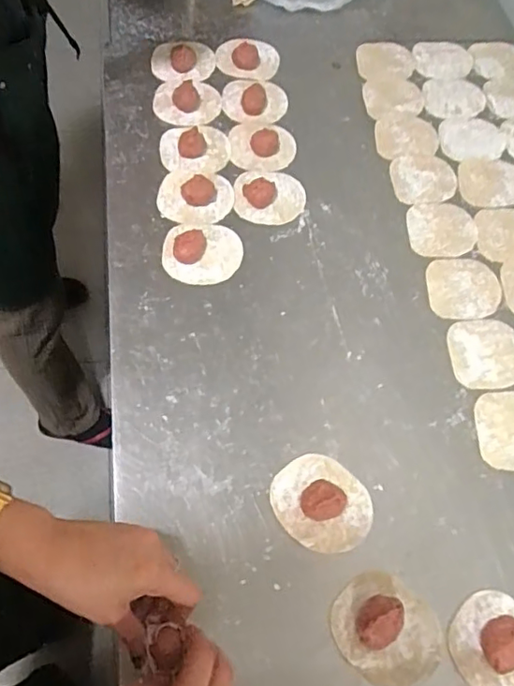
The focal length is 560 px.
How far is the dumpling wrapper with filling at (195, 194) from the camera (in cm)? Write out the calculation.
Endpoints: (156, 198), (234, 198)
Actual size ≈ 8.8 cm
Size in pixels = 234 − 156 = 78 px
Depth = focal length × actual size ÷ size in pixels = 560 × 8.8 ÷ 78 = 63.2 cm
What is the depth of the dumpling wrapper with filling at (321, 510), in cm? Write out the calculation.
Endpoints: (269, 503), (372, 503)
Actual size ≈ 8.9 cm
Size in pixels = 372 − 269 = 103 px
Depth = focal length × actual size ÷ size in pixels = 560 × 8.9 ÷ 103 = 48.4 cm
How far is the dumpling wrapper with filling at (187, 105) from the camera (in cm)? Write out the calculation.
Endpoints: (152, 103), (222, 103)
Actual size ≈ 8.7 cm
Size in pixels = 222 − 152 = 70 px
Depth = focal length × actual size ÷ size in pixels = 560 × 8.7 ÷ 70 = 69.6 cm
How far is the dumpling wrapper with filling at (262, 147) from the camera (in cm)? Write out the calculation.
Endpoints: (229, 147), (296, 147)
Actual size ≈ 8.2 cm
Size in pixels = 296 − 229 = 67 px
Depth = focal length × actual size ÷ size in pixels = 560 × 8.2 ÷ 67 = 68.5 cm
